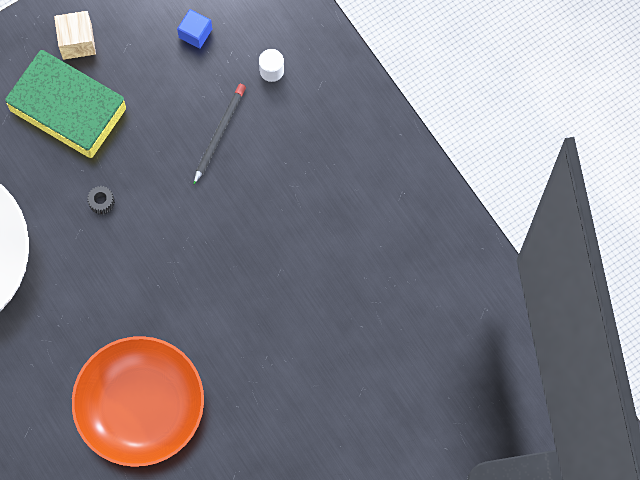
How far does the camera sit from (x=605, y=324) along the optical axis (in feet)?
4.507

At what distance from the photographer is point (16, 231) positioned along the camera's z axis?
6.136ft

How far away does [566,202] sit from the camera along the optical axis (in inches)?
57.10

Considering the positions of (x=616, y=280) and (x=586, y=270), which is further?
(x=616, y=280)

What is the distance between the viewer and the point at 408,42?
284.2 cm

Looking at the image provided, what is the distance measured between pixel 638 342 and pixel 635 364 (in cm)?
3.6

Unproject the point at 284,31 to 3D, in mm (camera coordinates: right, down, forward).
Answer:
(-41, -239, 1971)

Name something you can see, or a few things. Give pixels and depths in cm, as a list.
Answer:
- sponge (66, 103): 191.0 cm
- block (75, 35): 192.8 cm

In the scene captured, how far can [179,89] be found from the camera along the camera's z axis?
1.950m

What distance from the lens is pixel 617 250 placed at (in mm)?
2738

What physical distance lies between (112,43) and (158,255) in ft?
0.851

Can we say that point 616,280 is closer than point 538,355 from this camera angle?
No

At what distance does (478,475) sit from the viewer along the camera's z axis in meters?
1.812

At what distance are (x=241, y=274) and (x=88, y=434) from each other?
24.2 centimetres

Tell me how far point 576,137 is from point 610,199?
4.61 inches

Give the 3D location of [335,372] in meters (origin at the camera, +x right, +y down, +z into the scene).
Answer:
(0.017, 0.143, 1.854)

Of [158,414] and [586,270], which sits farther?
[158,414]

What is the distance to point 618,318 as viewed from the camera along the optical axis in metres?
2.705
